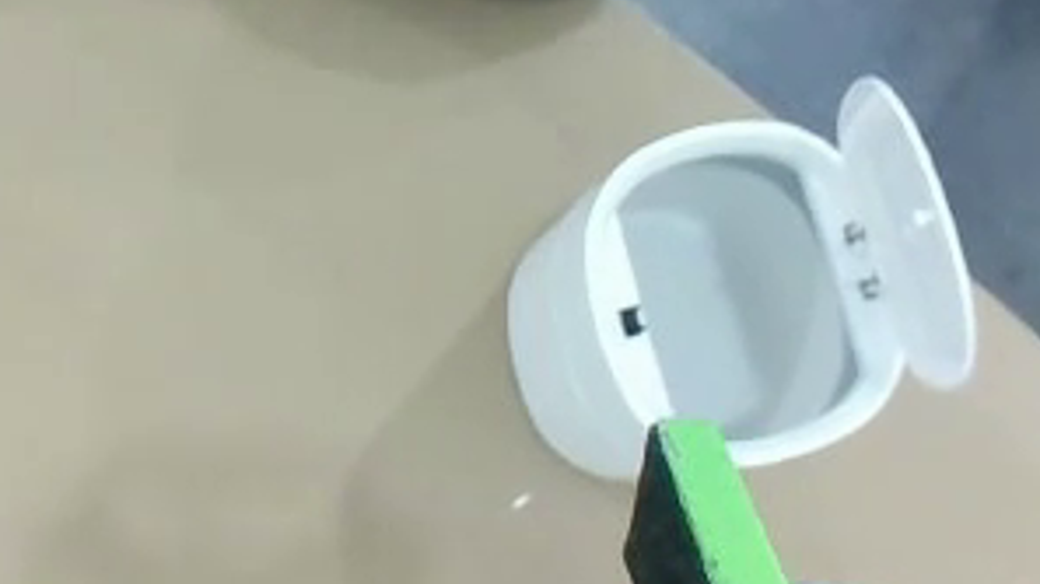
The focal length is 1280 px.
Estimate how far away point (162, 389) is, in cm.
57.0
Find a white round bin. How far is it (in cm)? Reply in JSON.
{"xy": [751, 281], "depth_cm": 59.4}
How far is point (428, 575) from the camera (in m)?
0.563
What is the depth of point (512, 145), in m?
0.627
